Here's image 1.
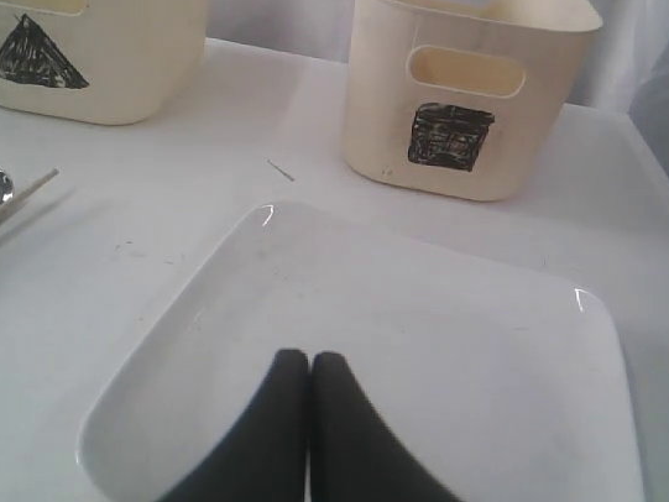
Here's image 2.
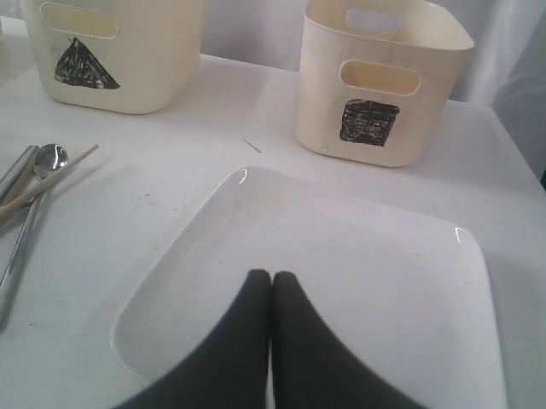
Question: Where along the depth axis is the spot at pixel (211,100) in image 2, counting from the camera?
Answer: 60.9 centimeters

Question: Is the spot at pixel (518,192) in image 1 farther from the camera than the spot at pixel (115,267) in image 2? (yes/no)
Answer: yes

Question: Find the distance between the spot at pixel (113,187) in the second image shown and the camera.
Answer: 41.7 centimeters

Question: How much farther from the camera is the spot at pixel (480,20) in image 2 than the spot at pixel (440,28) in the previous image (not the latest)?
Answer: 28.5 centimeters

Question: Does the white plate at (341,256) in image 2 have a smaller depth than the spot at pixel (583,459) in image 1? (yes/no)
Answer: no

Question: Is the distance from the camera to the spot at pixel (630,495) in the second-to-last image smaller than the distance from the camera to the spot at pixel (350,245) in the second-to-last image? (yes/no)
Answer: yes

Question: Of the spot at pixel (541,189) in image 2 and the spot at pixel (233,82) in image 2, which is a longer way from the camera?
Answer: the spot at pixel (233,82) in image 2

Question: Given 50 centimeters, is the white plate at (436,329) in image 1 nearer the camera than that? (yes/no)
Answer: yes

